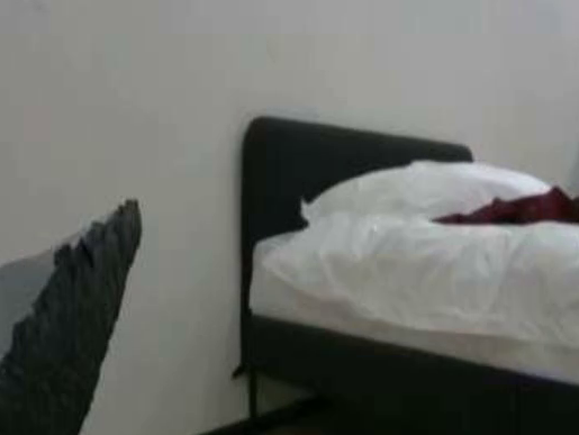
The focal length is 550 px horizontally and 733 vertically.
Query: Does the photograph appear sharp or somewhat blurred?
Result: The photograph appears somewhat blurred, with soft detail.
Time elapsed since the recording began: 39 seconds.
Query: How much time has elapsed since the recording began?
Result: 39 seconds
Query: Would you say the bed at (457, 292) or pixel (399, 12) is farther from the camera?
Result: pixel (399, 12)
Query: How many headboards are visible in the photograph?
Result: One headboard
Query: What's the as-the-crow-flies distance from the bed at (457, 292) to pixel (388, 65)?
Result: roughly 1.26 m
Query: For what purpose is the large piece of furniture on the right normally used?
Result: It is normally used for sleeping or resting.
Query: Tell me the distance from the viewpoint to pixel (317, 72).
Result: roughly 2.01 m
